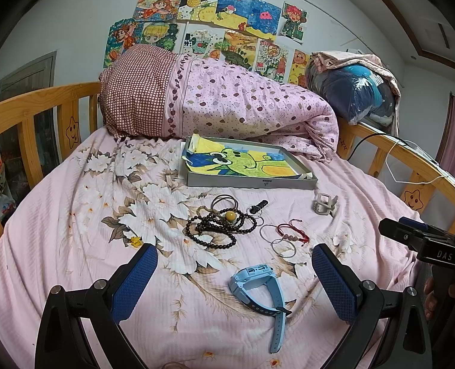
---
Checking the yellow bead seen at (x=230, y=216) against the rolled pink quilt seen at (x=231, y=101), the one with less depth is the yellow bead.
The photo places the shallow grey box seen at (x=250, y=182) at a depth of forty-one centimetres.
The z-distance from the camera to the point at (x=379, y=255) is twenty-six centimetres.
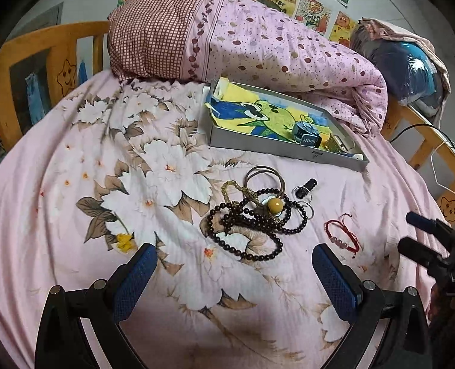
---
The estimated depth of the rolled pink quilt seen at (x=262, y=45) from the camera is thirty-five centimetres.
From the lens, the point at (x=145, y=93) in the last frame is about thirty-six centimetres away.
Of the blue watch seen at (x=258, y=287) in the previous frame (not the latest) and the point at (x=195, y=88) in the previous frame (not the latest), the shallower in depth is the blue watch seen at (x=258, y=287) in the previous frame (not the latest).
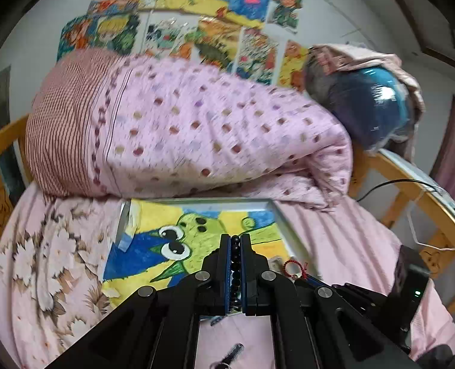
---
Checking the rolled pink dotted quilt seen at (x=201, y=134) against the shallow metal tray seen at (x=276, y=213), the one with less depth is the rolled pink dotted quilt.
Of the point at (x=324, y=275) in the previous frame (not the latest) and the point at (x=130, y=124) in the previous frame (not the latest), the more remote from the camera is the point at (x=130, y=124) in the previous frame (not the latest).
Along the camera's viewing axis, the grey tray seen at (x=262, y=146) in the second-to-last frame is twenty-seven centimetres out.
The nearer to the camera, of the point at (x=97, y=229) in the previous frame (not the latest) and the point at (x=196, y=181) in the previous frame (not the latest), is the point at (x=97, y=229) in the previous frame (not the latest).
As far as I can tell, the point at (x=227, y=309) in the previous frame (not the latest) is twelve centimetres from the camera.
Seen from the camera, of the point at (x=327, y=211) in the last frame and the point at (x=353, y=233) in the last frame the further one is the point at (x=327, y=211) in the last frame.
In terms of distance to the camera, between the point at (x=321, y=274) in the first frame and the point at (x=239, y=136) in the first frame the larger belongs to the point at (x=239, y=136) in the first frame.
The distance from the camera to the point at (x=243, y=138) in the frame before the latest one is twenty-six centimetres.
